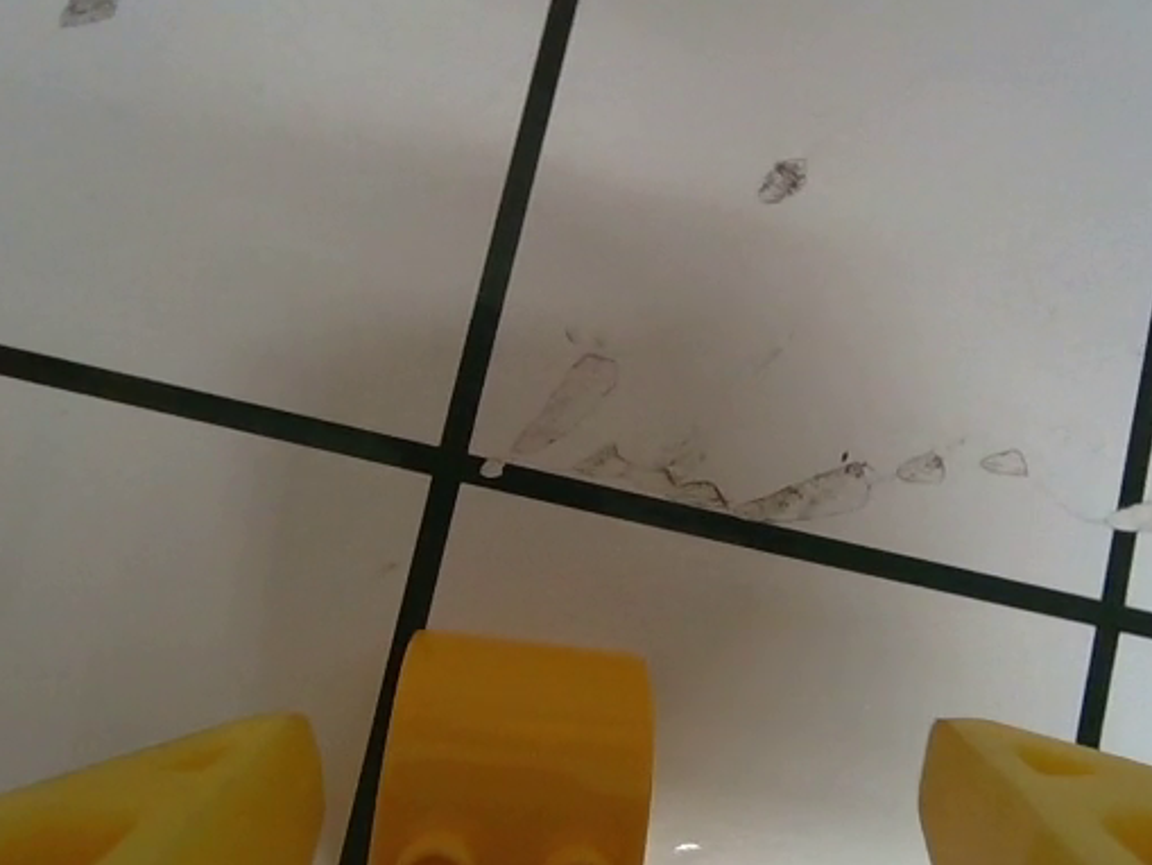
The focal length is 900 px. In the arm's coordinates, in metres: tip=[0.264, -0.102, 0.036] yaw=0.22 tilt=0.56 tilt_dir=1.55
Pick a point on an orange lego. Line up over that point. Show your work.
Orange lego: pixel (508, 848)
Spot straight below the gripper: (602, 730)
Error right in the picture ≈ -0.011 m
Error up in the picture ≈ -0.012 m
Picture right, in the arm's axes = (cos(yaw), sin(yaw)) = (cos(0.22), sin(0.22)) = (0.976, 0.218)
Picture up, in the arm's axes = (-sin(yaw), cos(yaw)) = (-0.218, 0.976)
Move = error right × picture right + error up × picture up = -0.011 × (0.976, 0.218) + (-0.012) × (-0.218, 0.976) = (-0.008, -0.014) m
Target = tip + move = (0.264, -0.102) + (-0.008, -0.014) = (0.256, -0.116) m
Distance to move = √((-0.008)² + (-0.014)²) = 0.016 m
Lined up to begin with (within 0.02 m)? 0.016 < 0.02, so yes
